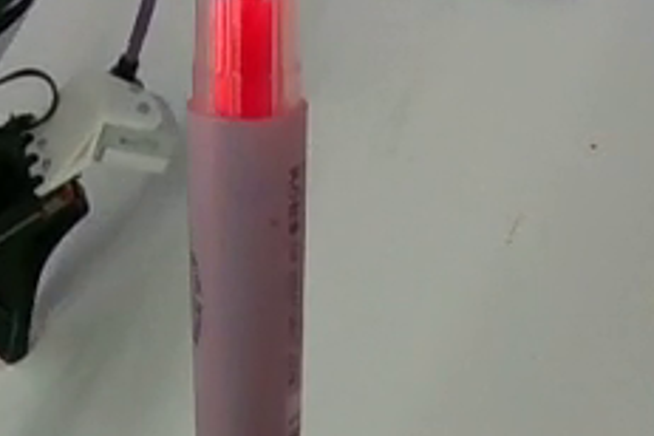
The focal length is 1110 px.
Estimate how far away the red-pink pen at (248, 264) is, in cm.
10.1
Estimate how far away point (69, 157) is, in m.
0.534
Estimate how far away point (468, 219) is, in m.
0.465
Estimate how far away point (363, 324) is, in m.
0.474
